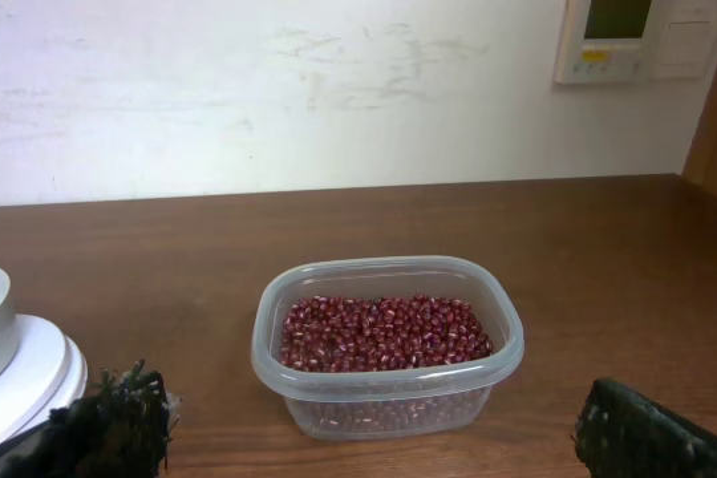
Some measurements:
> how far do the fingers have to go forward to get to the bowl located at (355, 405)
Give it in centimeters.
10.9
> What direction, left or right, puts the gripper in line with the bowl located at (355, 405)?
left
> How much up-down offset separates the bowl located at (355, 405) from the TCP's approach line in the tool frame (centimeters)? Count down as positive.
+11.5
